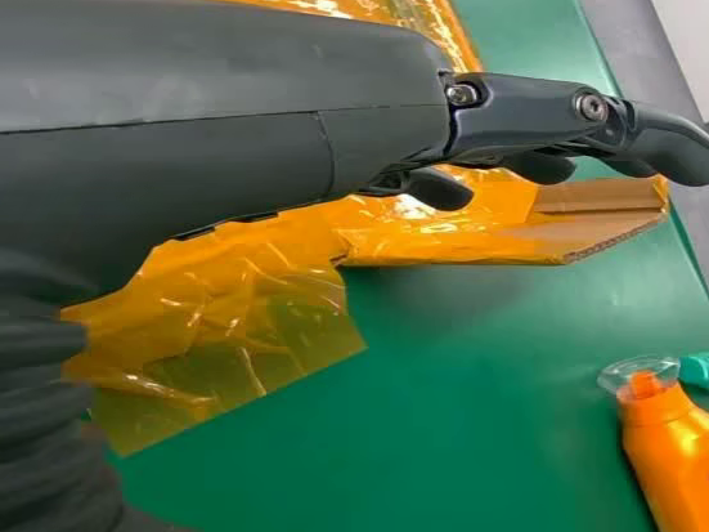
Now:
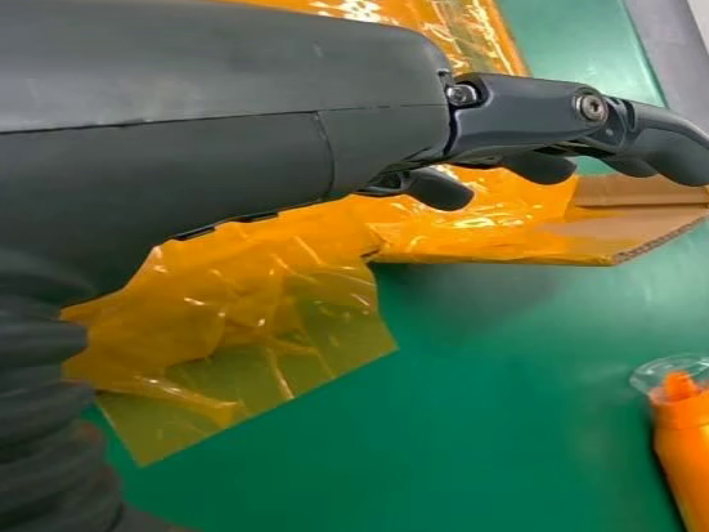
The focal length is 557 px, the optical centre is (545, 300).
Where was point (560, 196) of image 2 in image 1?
[522, 203]
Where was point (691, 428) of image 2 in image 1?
[656, 425]
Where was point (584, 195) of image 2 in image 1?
[545, 202]
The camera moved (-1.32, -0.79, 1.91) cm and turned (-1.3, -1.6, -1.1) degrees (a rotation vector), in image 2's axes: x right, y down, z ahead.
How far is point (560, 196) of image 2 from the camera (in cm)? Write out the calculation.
Match in image 1: (522, 203)
Lens distortion: small
Corrected for the turn = (522, 203) rotated by (1.3, 1.6, 1.1) degrees = (539, 190)
Disparity in x = 539 - 560 = -21 px
Pixels from centre = 539 - 545 = -6 px
Depth = (focal length * move right - pixels from centre * move ahead) / disparity = (557 * (-1.32) - (-6) * 1.91) / (-21) = (-735.24 - (-11.46)) / (-21) = -723.78 / (-21) = 34.5 cm
